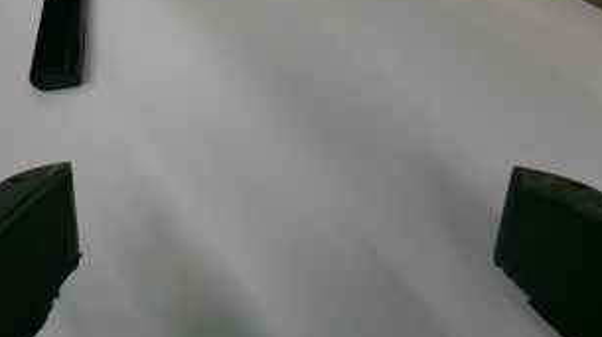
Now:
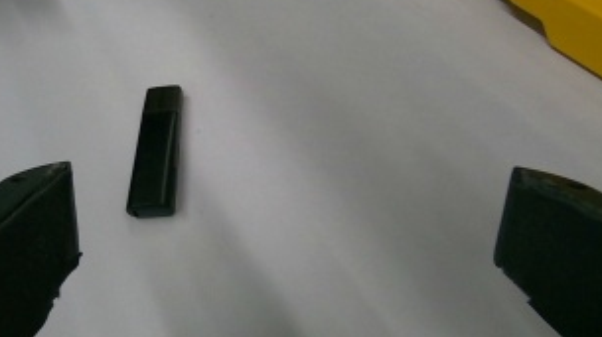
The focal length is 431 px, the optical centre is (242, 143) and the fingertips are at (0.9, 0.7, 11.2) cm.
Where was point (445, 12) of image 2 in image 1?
out of view
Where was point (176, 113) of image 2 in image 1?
out of view
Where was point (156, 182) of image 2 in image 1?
[60, 50]
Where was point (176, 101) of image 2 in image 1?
out of view
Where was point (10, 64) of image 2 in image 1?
out of view
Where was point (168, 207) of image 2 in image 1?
[74, 73]
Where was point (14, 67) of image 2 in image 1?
out of view
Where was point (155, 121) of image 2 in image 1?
[59, 1]
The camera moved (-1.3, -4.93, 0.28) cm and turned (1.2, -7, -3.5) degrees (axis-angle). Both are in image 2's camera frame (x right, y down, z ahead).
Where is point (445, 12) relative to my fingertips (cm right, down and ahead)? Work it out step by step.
In image 1: out of view, so can't triangulate
Depth ≈ 20.6 cm
Right of the camera = (x - centre x) × depth / focal length = (445 - 242) × 20.6 / 431 = 9.7 cm
Down from the camera = (y - centre y) × depth / focal length = (12 - 143) × 20.6 / 431 = -6.3 cm
Offset = (right, down, depth) - fingertips = (9.7, -6.3, 20.6) - (0.9, 0.7, 11.2) = (8.8, -7.0, 9.4) cm
Between the fingers? no
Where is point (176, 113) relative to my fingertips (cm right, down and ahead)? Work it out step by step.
In image 1: out of view, so can't triangulate
Depth ≈ 18.4 cm
Right of the camera = (x - centre x) × depth / focal length = (176 - 242) × 18.4 / 431 = -2.8 cm
Down from the camera = (y - centre y) × depth / focal length = (113 - 143) × 18.4 / 431 = -1.3 cm
Offset = (right, down, depth) - fingertips = (-2.8, -1.3, 18.4) - (0.9, 0.7, 11.2) = (-3.7, -2.0, 7.2) cm
Between the fingers? no
